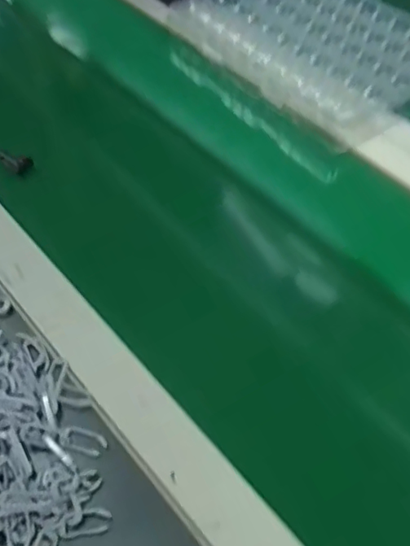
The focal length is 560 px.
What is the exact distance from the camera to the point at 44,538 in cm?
34.1

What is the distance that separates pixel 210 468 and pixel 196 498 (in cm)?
2.0

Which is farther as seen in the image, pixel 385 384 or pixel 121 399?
pixel 385 384

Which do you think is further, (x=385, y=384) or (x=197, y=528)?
(x=385, y=384)

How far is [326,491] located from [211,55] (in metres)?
0.77

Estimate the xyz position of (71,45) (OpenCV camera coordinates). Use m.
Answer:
(-0.292, -0.499, 1.200)

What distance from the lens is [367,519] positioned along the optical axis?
95.4cm

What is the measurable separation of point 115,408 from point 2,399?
7.4 cm

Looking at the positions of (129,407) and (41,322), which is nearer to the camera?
(129,407)

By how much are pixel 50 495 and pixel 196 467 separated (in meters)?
0.09

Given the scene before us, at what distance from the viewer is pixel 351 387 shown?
1022mm

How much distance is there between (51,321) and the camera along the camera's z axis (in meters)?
0.42

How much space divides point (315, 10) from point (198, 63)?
0.16m

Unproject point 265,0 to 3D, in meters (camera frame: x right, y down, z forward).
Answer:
(0.078, -0.352, 0.697)

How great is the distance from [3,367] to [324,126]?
368mm

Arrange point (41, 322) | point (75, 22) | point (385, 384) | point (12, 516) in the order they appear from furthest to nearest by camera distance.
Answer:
point (75, 22) > point (385, 384) > point (41, 322) > point (12, 516)

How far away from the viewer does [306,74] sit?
59.3 centimetres

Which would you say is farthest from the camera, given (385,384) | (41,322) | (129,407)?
(385,384)

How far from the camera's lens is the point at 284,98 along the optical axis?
57.1cm

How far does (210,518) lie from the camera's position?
35.0 centimetres

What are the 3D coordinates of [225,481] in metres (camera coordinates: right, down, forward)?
(0.013, 0.129, 0.355)

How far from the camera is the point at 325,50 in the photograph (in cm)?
62.5

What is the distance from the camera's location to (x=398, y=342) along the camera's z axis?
98.9 centimetres
